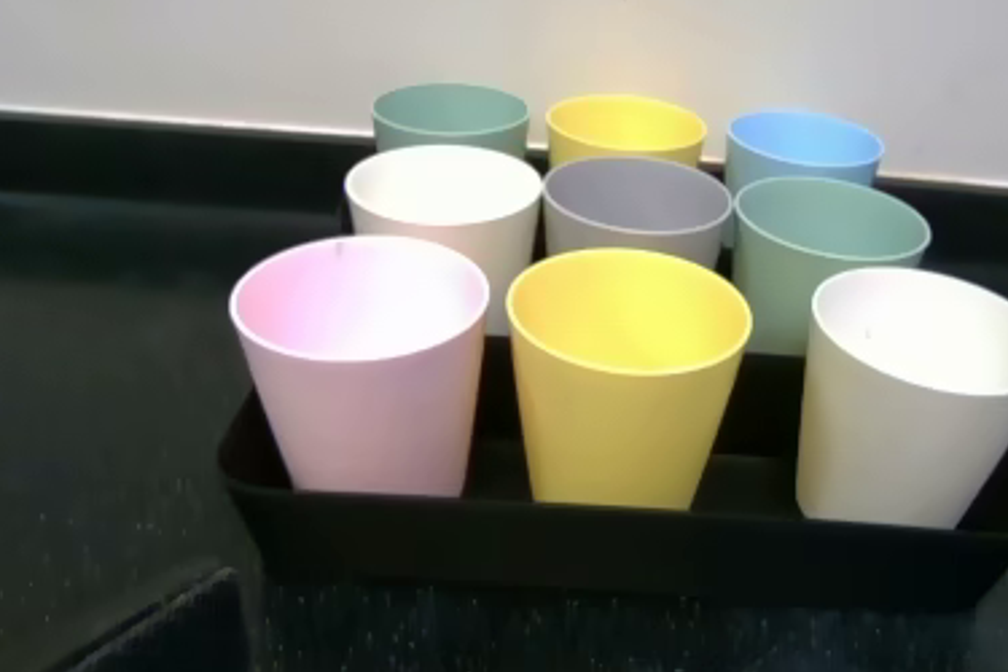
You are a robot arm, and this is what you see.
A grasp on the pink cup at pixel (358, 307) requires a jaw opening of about 0.068 m.
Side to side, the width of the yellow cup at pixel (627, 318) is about 0.068 m.
